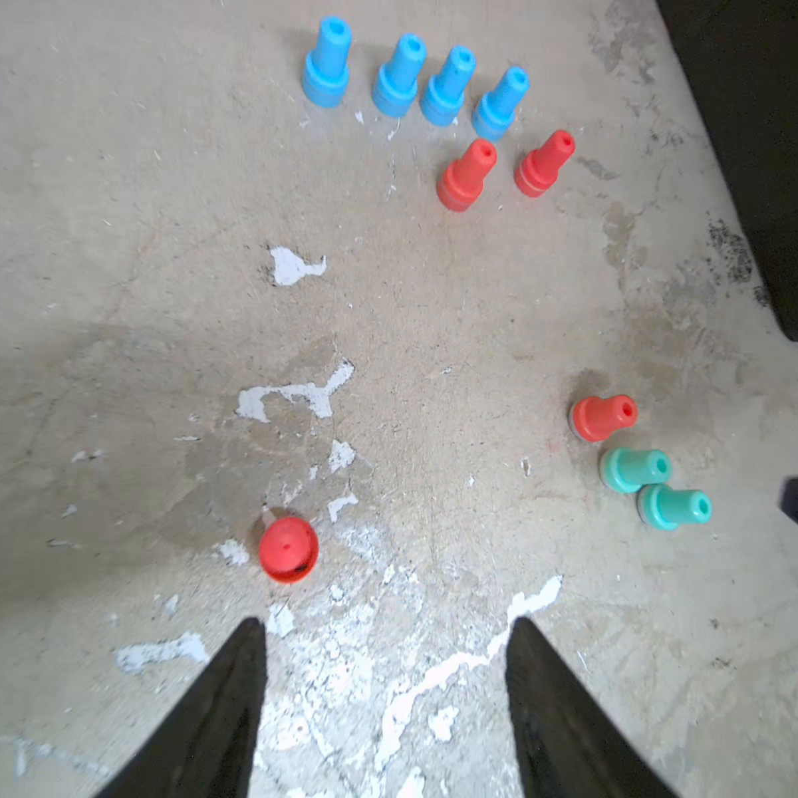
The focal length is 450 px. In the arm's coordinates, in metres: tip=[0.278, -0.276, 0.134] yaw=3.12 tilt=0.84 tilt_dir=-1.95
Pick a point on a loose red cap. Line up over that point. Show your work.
Loose red cap: pixel (287, 549)
Spot straight below the gripper: (295, 592)
Gap right in the picture ≈ -0.004 m
Gap up in the picture ≈ 0.018 m
Picture right, in the arm's axes = (cos(yaw), sin(yaw)) = (cos(3.12), sin(3.12)) = (-1.000, 0.022)
Picture up, in the arm's axes = (-sin(yaw), cos(yaw)) = (-0.022, -1.000)
Move = gap right * picture right + gap up * picture up = -0.004 * (-1.000, 0.022) + 0.018 * (-0.022, -1.000) = (0.004, -0.018) m
New position = tip + move = (0.278, -0.276) + (0.004, -0.018) = (0.282, -0.294) m
Length of the move = sqrt(0.004^2 + (-0.018)^2) = 0.018 m
Lined up before the move (within 0.02 m)? 0.018 < 0.02, so yes
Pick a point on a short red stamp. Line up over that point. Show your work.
Short red stamp: pixel (603, 416)
Spot straight below the gripper: (295, 592)
Gap right in the picture ≈ 0.168 m
Gap up in the picture ≈ 0.085 m
Picture right, in the arm's axes = (cos(yaw), sin(yaw)) = (cos(3.12), sin(3.12)) = (-1.000, 0.022)
Picture up, in the arm's axes = (-sin(yaw), cos(yaw)) = (-0.022, -1.000)
Move = gap right * picture right + gap up * picture up = 0.168 * (-1.000, 0.022) + 0.085 * (-0.022, -1.000) = (-0.170, -0.081) m
New position = tip + move = (0.278, -0.276) + (-0.170, -0.081) = (0.108, -0.357) m
Length of the move = sqrt((-0.170)^2 + (-0.081)^2) = 0.188 m
Lined up before the move (within 0.02 m)? 0.188 >= 0.02, so no
